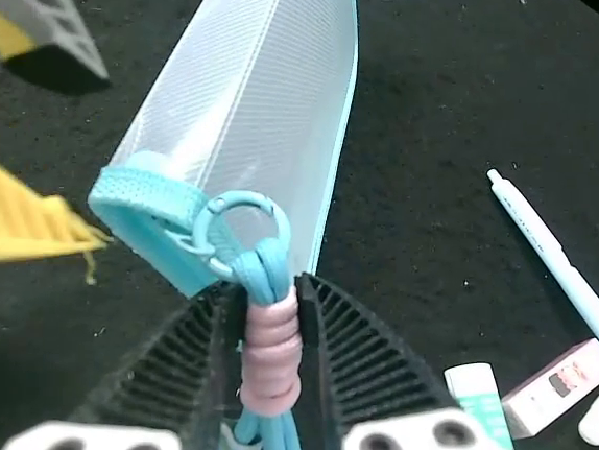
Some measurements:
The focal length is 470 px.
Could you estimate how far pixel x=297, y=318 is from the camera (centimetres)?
12.9 centimetres
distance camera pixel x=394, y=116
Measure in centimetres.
30.0 centimetres
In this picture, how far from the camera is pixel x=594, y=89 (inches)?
12.9 inches
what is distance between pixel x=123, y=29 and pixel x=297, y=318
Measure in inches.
10.1 inches
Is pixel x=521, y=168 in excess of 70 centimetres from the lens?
No
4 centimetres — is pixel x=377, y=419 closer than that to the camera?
No
